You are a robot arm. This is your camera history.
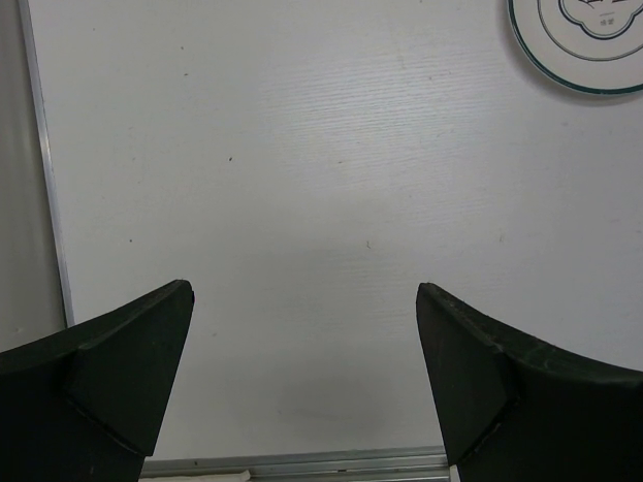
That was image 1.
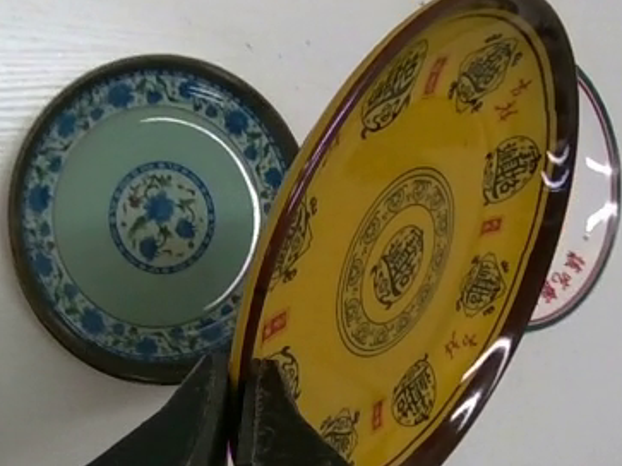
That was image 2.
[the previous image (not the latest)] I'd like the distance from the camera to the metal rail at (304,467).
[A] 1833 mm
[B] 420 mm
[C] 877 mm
B
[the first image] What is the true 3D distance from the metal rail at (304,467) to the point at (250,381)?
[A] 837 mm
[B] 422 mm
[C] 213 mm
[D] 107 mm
D
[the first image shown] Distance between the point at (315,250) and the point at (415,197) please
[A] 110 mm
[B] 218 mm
A
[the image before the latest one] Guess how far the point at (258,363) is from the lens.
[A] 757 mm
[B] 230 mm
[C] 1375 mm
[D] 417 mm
D
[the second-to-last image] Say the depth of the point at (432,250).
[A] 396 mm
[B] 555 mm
A
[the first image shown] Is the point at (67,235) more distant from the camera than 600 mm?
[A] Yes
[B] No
B
